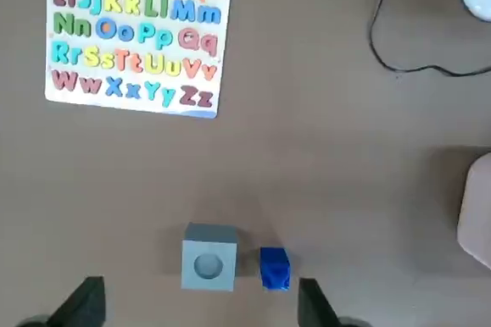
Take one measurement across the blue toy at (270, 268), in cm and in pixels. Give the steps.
True span ~ 5.0 cm
Endpoints: (260, 268), (289, 268)
Span in the image = 289 - 260 = 29 px
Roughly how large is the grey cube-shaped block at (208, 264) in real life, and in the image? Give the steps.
True span ~ 11.4 cm
Endpoints: (207, 289), (211, 225)
Span in the image = sqrt((211 - 207)**2 + (289 - 225)**2) = 64 px
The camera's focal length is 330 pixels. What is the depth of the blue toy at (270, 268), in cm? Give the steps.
Depth = focal length * true span / span in the image = 330 * 5.0 / 29 = 56.9 cm
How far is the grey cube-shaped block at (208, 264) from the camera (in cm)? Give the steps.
Depth = focal length * true span / span in the image = 330 * 11.4 / 64 = 58.8 cm
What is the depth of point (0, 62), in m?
0.565
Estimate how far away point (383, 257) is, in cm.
63.5
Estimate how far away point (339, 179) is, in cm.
60.4
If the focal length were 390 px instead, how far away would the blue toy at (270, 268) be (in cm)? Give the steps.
Depth = focal length * true span / span in the image = 390 * 5.0 / 29 = 67.2 cm
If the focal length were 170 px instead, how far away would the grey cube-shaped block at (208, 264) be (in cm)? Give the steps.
Depth = focal length * true span / span in the image = 170 * 11.4 / 64 = 30.3 cm
